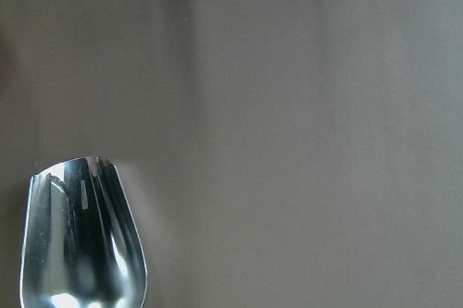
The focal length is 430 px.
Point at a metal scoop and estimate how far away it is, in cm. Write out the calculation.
Location: (83, 269)
Edges: (20, 281), (145, 281)
Size in the image = 145 - 20 = 125 px
Real size: about 9.5 cm
Depth = focal length * real size / size in the image = 430 * 9.5 / 125 = 32.7 cm
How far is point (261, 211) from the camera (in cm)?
35.2
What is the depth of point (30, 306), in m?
0.318
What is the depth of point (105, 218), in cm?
33.4
